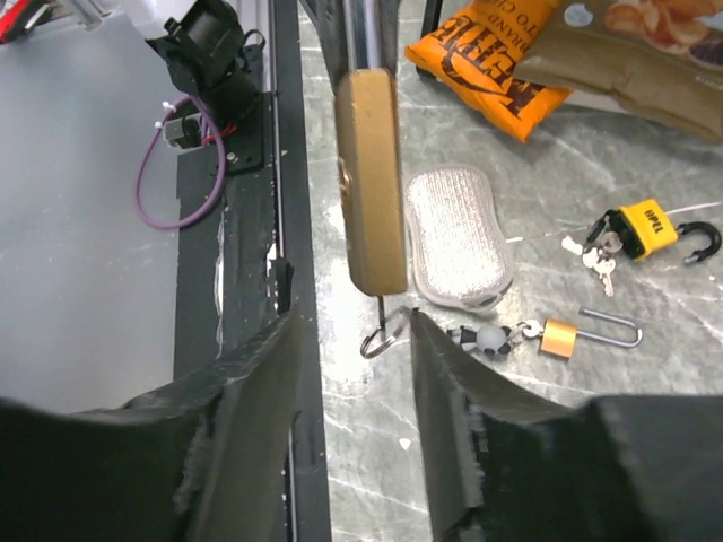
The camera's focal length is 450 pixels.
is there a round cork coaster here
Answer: no
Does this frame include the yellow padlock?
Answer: yes
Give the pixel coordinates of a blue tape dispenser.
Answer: This photo doesn't show any blue tape dispenser.
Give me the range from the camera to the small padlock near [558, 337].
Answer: roughly 38.3 cm
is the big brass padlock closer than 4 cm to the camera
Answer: no
